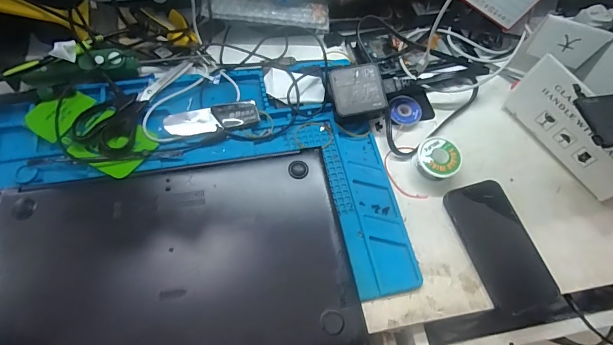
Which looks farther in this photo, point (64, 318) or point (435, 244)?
point (435, 244)

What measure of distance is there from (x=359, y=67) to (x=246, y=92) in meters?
0.149

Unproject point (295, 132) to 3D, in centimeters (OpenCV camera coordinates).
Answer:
(-1.4, -5.1, 48.4)

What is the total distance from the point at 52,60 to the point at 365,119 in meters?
0.383

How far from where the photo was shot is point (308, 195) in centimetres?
42.6

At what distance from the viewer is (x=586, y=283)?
0.427 meters

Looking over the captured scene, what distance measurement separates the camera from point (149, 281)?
0.374 m

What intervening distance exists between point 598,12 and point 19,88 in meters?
0.813

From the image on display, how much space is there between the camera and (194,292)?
370 mm

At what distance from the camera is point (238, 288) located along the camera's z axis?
1.233 ft

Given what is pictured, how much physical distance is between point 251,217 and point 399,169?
0.197 meters

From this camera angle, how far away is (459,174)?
1.561 ft

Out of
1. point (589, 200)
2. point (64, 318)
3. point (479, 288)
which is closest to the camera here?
point (64, 318)

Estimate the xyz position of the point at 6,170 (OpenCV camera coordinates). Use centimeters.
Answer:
(-34.0, -0.2, 43.1)

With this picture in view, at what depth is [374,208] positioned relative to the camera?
0.445 m

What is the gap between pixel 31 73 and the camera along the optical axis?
17.83 inches

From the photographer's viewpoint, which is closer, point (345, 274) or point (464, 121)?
point (345, 274)

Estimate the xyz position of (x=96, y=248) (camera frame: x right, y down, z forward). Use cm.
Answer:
(-21.4, 7.8, 38.7)

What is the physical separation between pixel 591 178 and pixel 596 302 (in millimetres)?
168

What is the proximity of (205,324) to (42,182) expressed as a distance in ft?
0.811

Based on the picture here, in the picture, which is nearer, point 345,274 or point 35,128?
point 345,274

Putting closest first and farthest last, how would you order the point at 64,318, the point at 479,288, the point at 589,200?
the point at 64,318 → the point at 479,288 → the point at 589,200

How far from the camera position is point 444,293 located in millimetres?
413
